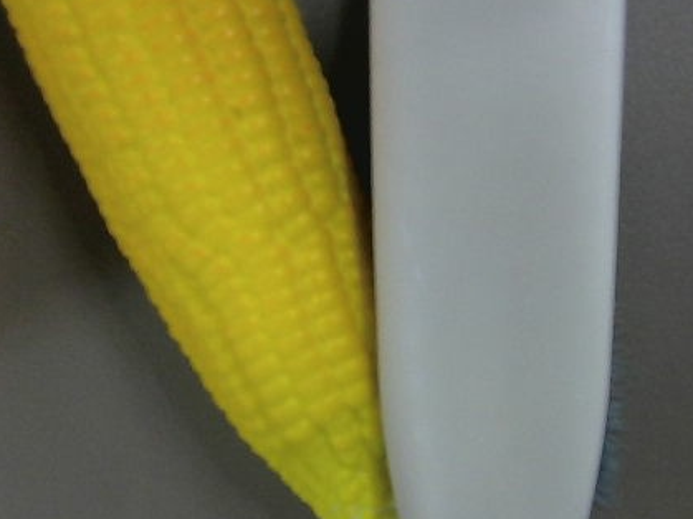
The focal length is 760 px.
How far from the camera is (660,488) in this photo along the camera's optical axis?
16.7 centimetres

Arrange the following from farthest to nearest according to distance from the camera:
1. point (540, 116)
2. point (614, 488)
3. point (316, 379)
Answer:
point (614, 488), point (316, 379), point (540, 116)

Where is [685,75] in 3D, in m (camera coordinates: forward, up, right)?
(0.165, 0.041, 0.075)

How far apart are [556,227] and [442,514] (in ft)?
0.16

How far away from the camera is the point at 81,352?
0.584 ft

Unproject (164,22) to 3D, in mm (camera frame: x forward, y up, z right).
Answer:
(125, 37, -29)

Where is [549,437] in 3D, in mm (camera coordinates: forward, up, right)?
(114, -27, 31)

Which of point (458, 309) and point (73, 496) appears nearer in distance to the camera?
point (458, 309)

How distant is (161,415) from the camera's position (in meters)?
0.18

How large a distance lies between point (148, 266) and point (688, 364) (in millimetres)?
117

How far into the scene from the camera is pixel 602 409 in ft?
0.38

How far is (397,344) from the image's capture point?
0.383ft

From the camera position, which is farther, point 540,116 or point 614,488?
point 614,488

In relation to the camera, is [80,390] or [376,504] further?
[80,390]

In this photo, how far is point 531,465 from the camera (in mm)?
115

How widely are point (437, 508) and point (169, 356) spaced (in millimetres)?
81

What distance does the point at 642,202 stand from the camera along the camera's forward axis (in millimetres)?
166

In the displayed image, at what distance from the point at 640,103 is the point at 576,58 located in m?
0.07

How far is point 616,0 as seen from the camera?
0.351 ft

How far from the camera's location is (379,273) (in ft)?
0.39

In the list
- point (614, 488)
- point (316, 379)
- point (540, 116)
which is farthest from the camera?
point (614, 488)

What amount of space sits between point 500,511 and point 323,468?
33 mm
